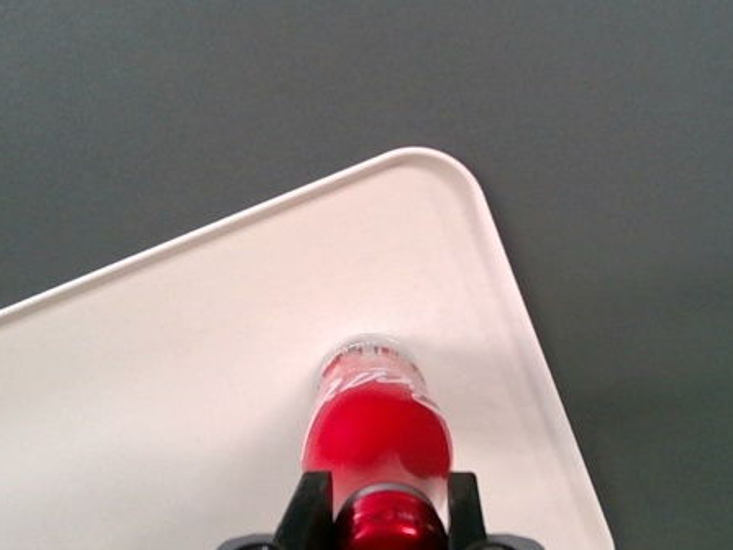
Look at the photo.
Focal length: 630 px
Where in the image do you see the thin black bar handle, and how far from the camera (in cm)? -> Not visible
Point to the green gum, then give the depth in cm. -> No green gum visible
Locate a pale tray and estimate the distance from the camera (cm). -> (x=136, y=388), 31.9 cm
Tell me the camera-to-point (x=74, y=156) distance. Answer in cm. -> 30.2 cm
